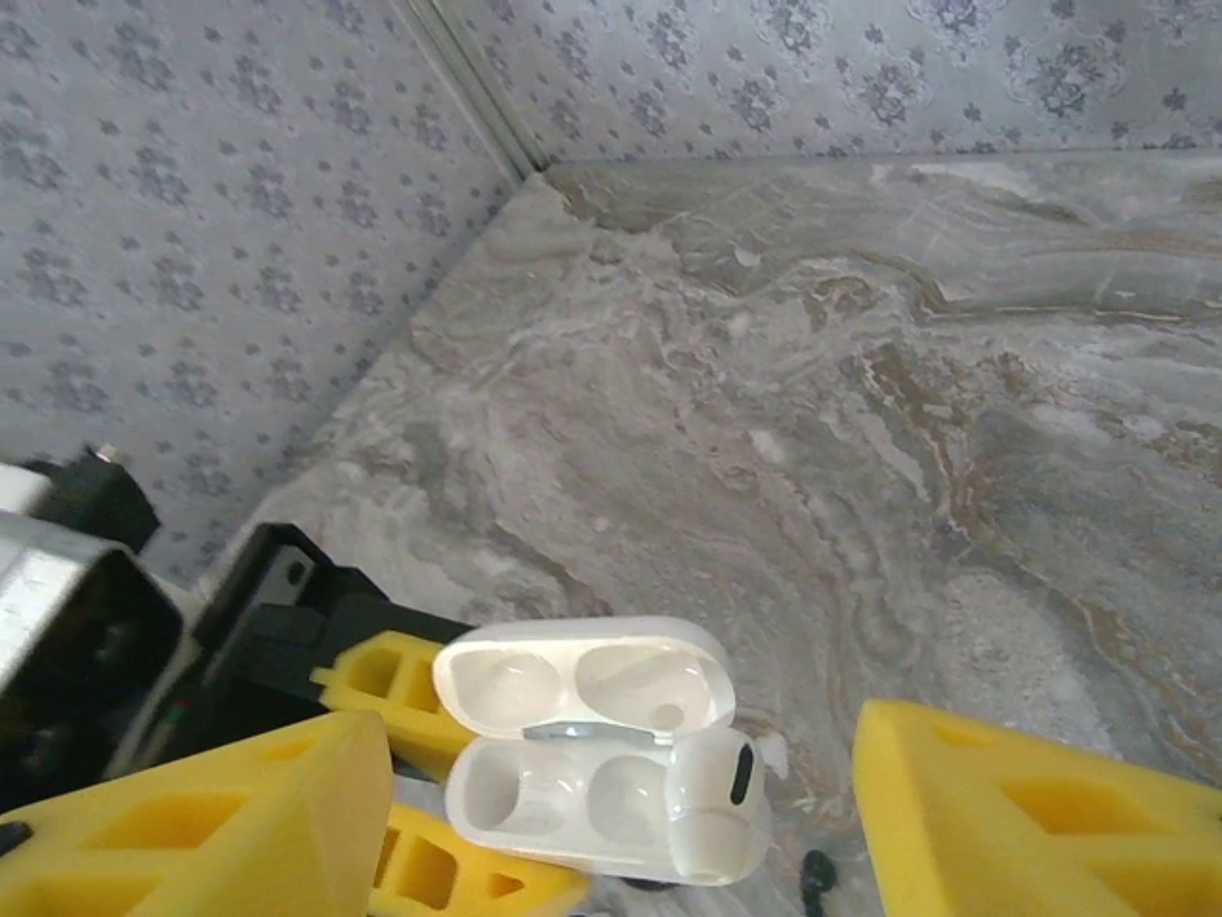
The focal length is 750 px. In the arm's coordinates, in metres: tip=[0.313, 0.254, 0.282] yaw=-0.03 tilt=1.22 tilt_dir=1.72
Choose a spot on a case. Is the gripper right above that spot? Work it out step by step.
Case: at (573, 736)
Going straight down, the gripper lands at: (727, 822)
Error right in the picture ≈ -0.027 m
Error up in the picture ≈ 0.018 m
Picture right, in the arm's axes = (cos(yaw), sin(yaw)) = (cos(-0.03), sin(-0.03)) = (1.000, -0.030)
Picture up, in the arm's axes = (-sin(yaw), cos(yaw)) = (0.030, 1.000)
Move = error right * picture right + error up * picture up = -0.027 * (1.000, -0.030) + 0.018 * (0.030, 1.000) = (-0.026, 0.019) m
New position = tip + move = (0.313, 0.254) + (-0.026, 0.019) = (0.287, 0.273) m
Distance to move = sqrt((-0.026)^2 + 0.019^2) = 0.032 m
Lined up (within 0.02 m)? 0.032 >= 0.02, so no
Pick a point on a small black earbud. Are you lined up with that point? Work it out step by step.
Small black earbud: at (818, 879)
Going straight down, the gripper lands at: (727, 822)
Error right in the picture ≈ -0.035 m, ignoring height (the point only appears right of the landing spot because of the viewpoint)
Error up in the picture ≈ 0.037 m, ignoring height (the point only appears below the landing spot because of the viewpoint)
Picture right, in the arm's axes = (cos(yaw), sin(yaw)) = (cos(-0.03), sin(-0.03)) = (1.000, -0.030)
Picture up, in the arm's axes = (-sin(yaw), cos(yaw)) = (0.030, 1.000)
Move = error right * picture right + error up * picture up = -0.035 * (1.000, -0.030) + 0.037 * (0.030, 1.000) = (-0.034, 0.038) m
New position = tip + move = (0.313, 0.254) + (-0.034, 0.038) = (0.279, 0.292) m
Distance to move = sqrt((-0.034)^2 + 0.038^2) = 0.051 m
Lined up (within 0.02 m)? 0.051 >= 0.02, so no
